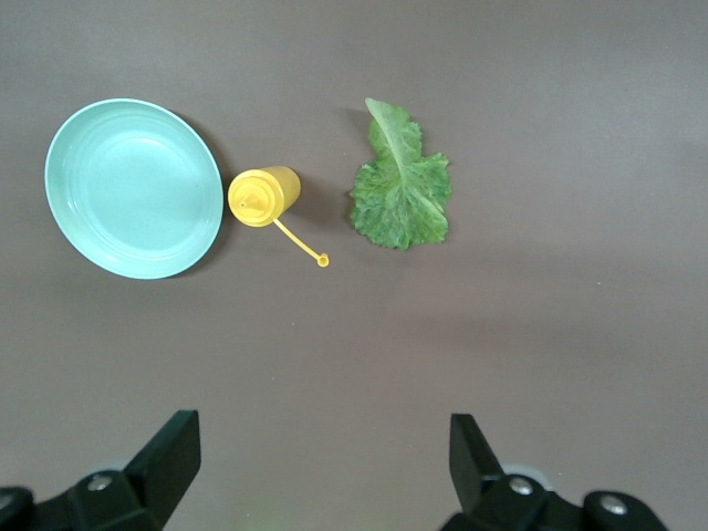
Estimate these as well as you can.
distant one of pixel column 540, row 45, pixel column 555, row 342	pixel column 555, row 342
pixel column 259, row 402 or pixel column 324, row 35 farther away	pixel column 259, row 402
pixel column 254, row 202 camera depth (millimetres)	347
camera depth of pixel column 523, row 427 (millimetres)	580
